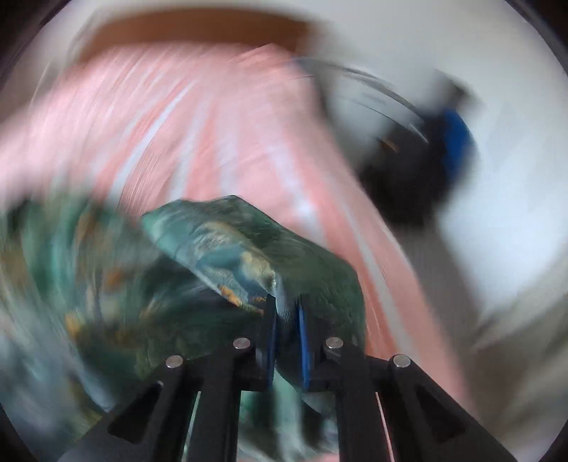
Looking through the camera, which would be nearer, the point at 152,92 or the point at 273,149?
the point at 273,149

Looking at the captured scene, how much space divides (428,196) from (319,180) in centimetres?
159.9

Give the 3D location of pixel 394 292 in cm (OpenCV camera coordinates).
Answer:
(15.0, 6.6, 26.8)

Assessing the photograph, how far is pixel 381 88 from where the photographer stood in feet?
3.926

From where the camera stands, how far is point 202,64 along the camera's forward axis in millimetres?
901

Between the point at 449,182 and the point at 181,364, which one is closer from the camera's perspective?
the point at 181,364

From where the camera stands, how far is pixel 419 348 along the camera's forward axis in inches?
8.61

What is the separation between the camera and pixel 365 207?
1.217 ft

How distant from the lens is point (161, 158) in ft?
1.121

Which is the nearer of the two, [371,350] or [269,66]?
[371,350]

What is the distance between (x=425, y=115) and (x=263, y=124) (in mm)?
1299

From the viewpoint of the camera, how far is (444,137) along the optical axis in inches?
42.96

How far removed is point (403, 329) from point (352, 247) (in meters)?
0.134

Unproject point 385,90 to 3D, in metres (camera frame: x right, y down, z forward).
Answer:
(0.755, -1.143, 1.200)

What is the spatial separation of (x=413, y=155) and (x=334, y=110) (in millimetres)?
655

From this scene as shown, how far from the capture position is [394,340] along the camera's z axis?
0.220 meters

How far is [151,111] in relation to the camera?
488 millimetres

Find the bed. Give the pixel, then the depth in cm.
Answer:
[213,124], 47.8 cm
